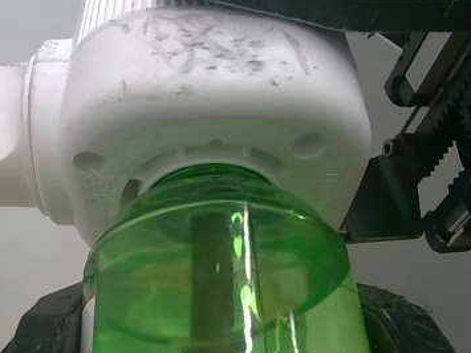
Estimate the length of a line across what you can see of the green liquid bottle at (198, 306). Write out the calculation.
True span ≈ 3.7 cm
Edge pixels: (86, 299), (360, 318)
Apparent span = √((360 − 86)² + (318 − 299)²) = 275 px
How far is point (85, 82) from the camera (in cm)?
7.6
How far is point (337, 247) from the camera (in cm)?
7.2
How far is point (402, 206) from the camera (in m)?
0.133
